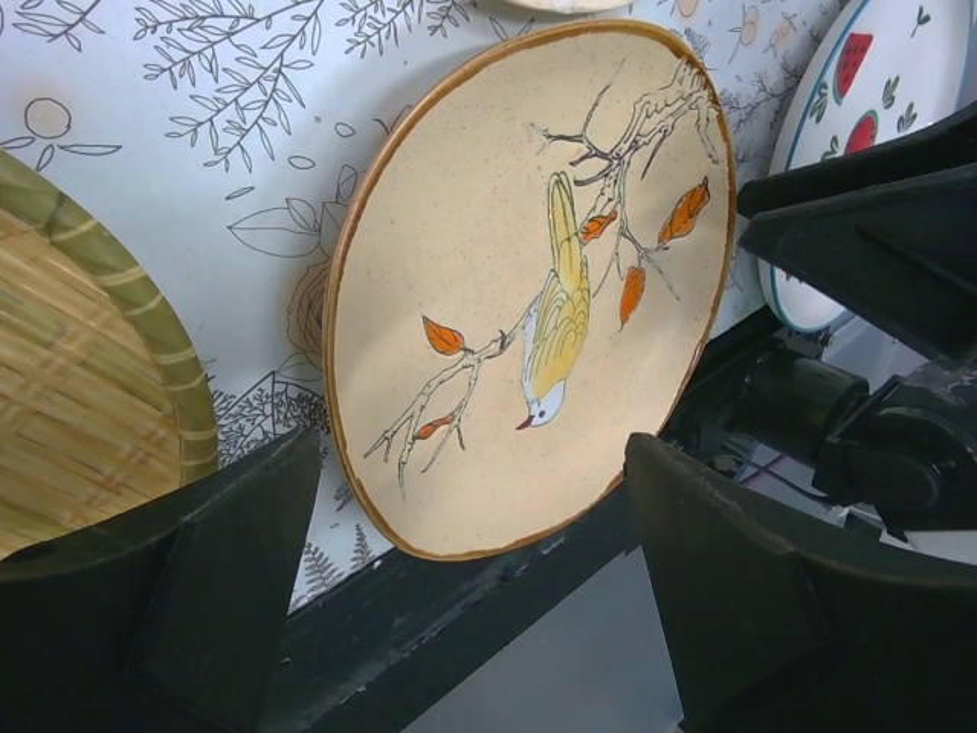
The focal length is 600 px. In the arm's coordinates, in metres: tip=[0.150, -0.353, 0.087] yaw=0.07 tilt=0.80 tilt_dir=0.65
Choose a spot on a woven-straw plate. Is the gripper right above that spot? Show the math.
Woven-straw plate: pixel (107, 408)
Where the gripper would land: (365, 374)
Error right in the picture ~ -0.067 m
Error up in the picture ~ 0.012 m, after correcting for the viewing angle (in raw pixels, the point is below the landing spot)
Picture right, in the arm's axes = (cos(yaw), sin(yaw)) = (cos(0.07), sin(0.07)) = (0.998, 0.070)
Picture up, in the arm's axes = (-sin(yaw), cos(yaw)) = (-0.070, 0.998)
Move = error right * picture right + error up * picture up = -0.067 * (0.998, 0.070) + 0.012 * (-0.070, 0.998) = (-0.068, 0.007) m
New position = tip + move = (0.150, -0.353) + (-0.068, 0.007) = (0.082, -0.346) m
Length of the move = sqrt((-0.068)**2 + 0.007**2) = 0.068 m
Lined up (within 0.02 m)? 0.068 >= 0.02, so no
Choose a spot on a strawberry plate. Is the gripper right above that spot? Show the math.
Strawberry plate: pixel (883, 77)
Where the gripper would land: (365, 374)
Error right in the picture ~ 0.339 m
Error up in the picture ~ 0.080 m
Picture right, in the arm's axes = (cos(yaw), sin(yaw)) = (cos(0.07), sin(0.07)) = (0.998, 0.070)
Picture up, in the arm's axes = (-sin(yaw), cos(yaw)) = (-0.070, 0.998)
Move = error right * picture right + error up * picture up = 0.339 * (0.998, 0.070) + 0.080 * (-0.070, 0.998) = (0.333, 0.104) m
New position = tip + move = (0.150, -0.353) + (0.333, 0.104) = (0.483, -0.249) m
Length of the move = sqrt(0.333**2 + 0.104**2) = 0.349 m
Lined up (within 0.02 m)? 0.349 >= 0.02, so no
